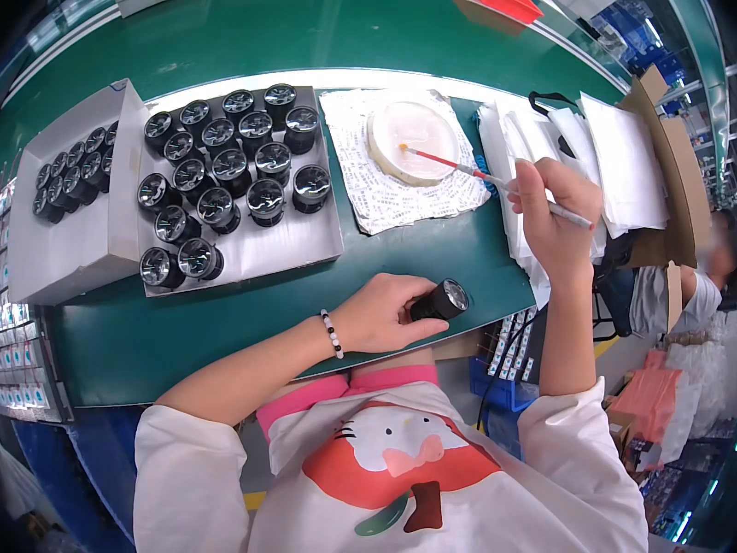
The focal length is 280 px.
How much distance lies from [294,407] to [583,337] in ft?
1.34

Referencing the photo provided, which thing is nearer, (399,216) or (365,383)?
(399,216)

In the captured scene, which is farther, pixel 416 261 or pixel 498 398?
pixel 498 398

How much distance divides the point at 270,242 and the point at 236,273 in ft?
0.16

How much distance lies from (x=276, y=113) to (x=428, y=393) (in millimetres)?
481

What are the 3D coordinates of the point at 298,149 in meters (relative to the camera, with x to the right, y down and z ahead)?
(-0.077, -0.138, 0.279)

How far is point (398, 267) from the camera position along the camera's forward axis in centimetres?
32.0

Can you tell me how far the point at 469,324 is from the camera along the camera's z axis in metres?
0.34

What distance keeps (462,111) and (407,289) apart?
12.44 inches

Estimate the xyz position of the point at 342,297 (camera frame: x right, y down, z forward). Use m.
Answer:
(-0.028, 0.022, 0.294)

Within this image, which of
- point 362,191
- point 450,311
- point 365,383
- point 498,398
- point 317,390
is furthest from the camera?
point 498,398

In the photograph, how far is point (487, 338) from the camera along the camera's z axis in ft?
2.99

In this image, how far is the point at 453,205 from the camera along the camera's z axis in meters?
0.34

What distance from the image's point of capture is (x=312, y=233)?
29.1 cm

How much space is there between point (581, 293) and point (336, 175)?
0.900ft

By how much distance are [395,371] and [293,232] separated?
13.78 inches

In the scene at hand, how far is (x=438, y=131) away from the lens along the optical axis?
336 mm

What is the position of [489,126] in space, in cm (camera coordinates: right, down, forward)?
(17.8, -22.6, 35.2)

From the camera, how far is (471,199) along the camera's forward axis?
1.161 ft

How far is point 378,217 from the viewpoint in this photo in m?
0.31

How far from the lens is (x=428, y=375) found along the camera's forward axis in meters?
0.52

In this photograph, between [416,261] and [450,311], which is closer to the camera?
[450,311]

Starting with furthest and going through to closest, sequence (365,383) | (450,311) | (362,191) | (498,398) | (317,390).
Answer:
(498,398)
(365,383)
(317,390)
(362,191)
(450,311)
